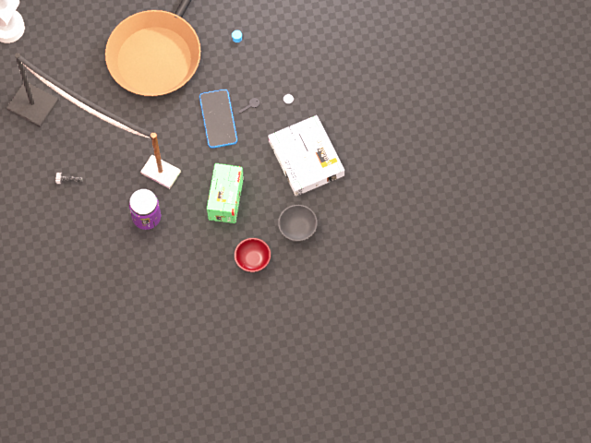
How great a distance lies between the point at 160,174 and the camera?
18.299ft

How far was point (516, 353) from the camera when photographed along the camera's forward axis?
212.49 inches

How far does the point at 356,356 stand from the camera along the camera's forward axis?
5403 millimetres

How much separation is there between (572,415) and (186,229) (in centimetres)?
104.3

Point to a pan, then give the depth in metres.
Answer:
(153,52), 5.718 metres

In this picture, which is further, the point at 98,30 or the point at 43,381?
the point at 98,30

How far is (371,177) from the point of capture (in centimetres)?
557.8

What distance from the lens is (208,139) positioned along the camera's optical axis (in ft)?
18.43

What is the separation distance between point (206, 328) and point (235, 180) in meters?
0.37

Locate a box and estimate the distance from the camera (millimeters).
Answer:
(224, 193), 5493 millimeters

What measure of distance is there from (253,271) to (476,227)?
56.0 cm

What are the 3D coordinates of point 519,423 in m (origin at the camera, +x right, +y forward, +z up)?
(0.530, 5.331, -0.477)

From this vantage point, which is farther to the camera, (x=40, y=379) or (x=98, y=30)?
(x=98, y=30)

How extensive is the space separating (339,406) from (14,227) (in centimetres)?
92.3

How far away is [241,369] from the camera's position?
5.40m

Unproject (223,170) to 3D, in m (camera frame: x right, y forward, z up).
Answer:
(-0.177, 5.516, 0.125)

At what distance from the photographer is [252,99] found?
5662mm

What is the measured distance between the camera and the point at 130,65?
5705mm
